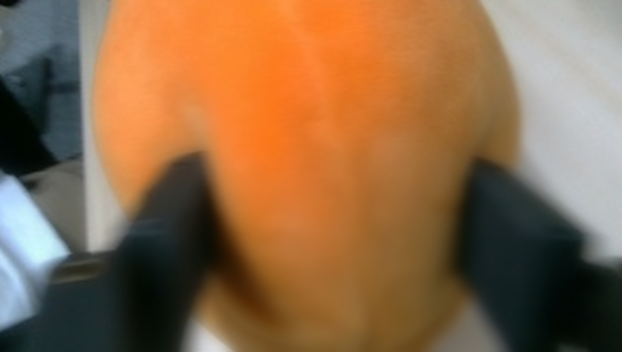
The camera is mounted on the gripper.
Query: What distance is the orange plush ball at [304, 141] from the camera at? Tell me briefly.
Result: Approximately 75 millimeters.
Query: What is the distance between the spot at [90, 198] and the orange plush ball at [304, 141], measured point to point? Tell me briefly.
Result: 173 millimeters or so.
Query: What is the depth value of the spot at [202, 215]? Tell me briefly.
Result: It's 79 millimeters away.
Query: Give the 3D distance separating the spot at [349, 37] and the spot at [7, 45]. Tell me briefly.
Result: Estimated: 1801 millimeters.
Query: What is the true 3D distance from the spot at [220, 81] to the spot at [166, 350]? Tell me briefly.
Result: It's about 45 millimeters.
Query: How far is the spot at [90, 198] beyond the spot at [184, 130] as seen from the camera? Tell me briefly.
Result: 126 millimeters behind.
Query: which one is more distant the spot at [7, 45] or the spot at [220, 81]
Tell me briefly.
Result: The spot at [7, 45] is the more distant one.
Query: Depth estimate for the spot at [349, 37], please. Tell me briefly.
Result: Close to 76 millimeters.
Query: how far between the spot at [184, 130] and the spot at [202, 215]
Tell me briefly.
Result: Approximately 18 millimeters.
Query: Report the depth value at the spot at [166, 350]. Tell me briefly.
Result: Its depth is about 72 millimeters.
